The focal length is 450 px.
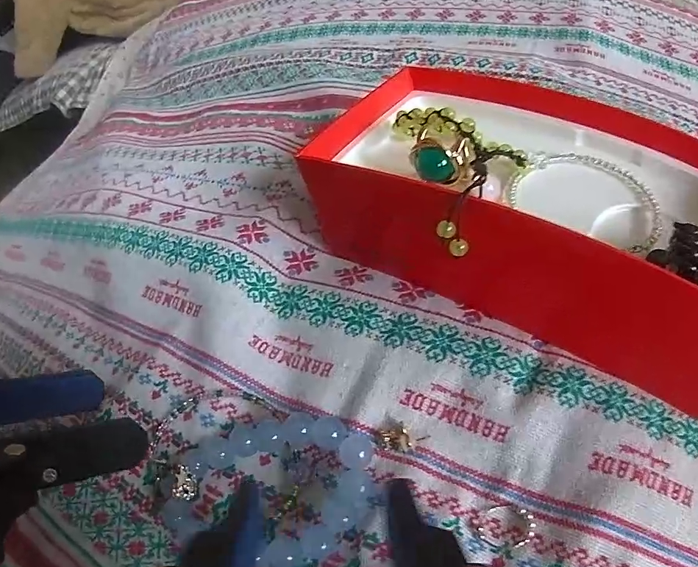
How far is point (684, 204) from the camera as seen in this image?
0.143m

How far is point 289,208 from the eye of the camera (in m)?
0.229

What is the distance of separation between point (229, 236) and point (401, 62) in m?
0.188

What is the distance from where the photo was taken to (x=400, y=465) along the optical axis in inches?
5.51

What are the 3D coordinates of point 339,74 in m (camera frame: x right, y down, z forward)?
(-0.005, -0.152, 0.302)

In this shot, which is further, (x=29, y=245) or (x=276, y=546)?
(x=29, y=245)

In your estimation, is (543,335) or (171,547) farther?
(543,335)

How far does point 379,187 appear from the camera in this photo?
160 mm

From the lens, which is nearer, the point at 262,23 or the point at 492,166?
the point at 492,166

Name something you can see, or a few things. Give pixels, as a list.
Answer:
- blue bead bracelet (293,486)

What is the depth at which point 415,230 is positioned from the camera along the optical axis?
16.5 cm

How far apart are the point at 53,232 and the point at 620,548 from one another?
0.367 meters

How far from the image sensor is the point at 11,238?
12.43 inches

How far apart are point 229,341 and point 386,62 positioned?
241 millimetres

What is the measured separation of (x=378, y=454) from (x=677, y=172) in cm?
16.8

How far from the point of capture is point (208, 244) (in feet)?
0.694

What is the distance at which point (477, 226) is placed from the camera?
0.143 metres

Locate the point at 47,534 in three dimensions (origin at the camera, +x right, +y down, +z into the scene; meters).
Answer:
(-0.123, 0.095, 0.132)
